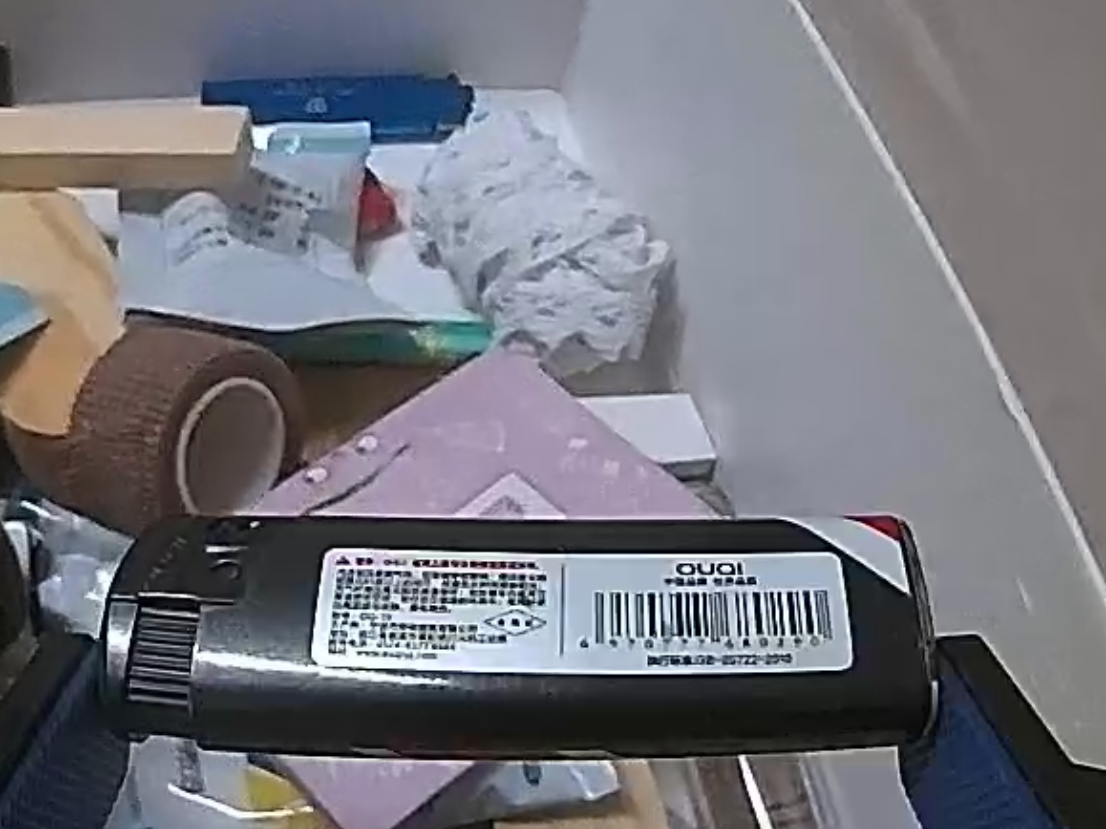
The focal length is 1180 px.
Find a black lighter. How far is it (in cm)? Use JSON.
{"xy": [530, 635], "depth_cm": 10.5}
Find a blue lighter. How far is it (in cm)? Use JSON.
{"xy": [333, 106], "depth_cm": 33.4}
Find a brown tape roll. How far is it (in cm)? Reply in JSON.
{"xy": [176, 430], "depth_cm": 20.7}
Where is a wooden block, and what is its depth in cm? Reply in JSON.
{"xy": [65, 138], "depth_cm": 26.5}
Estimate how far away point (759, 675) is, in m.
0.102
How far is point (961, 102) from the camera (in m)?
0.419
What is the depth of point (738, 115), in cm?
23.7
